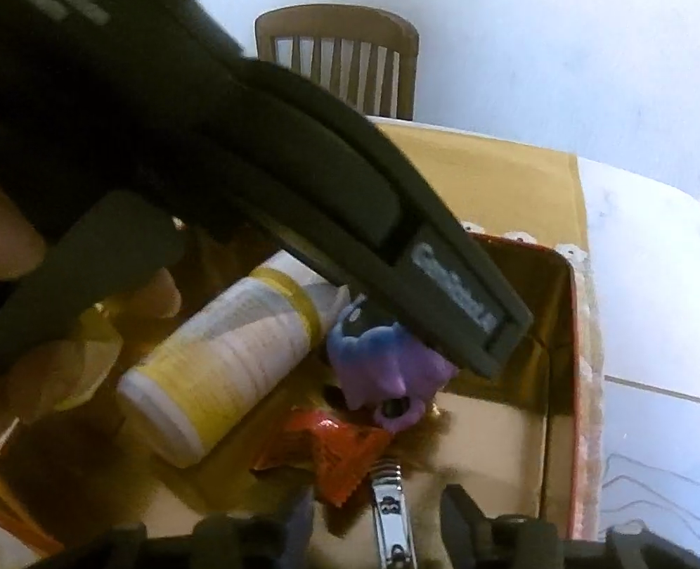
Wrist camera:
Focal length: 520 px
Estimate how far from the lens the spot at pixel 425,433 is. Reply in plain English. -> The distance between the lens and the spot at pixel 425,433 is 215 millimeters.
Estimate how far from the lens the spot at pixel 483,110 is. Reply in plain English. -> The distance between the lens and the spot at pixel 483,110 is 1110 millimeters.
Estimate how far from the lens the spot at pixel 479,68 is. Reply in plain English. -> The distance between the lens and the spot at pixel 479,68 is 1055 millimeters.
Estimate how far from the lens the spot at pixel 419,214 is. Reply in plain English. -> The distance between the lens and the spot at pixel 419,214 is 84 millimeters.
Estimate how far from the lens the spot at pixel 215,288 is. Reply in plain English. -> The distance between the lens and the spot at pixel 215,288 is 271 millimeters.
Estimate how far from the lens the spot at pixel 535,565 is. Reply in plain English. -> The distance between the lens and the spot at pixel 535,565 is 69 millimeters.
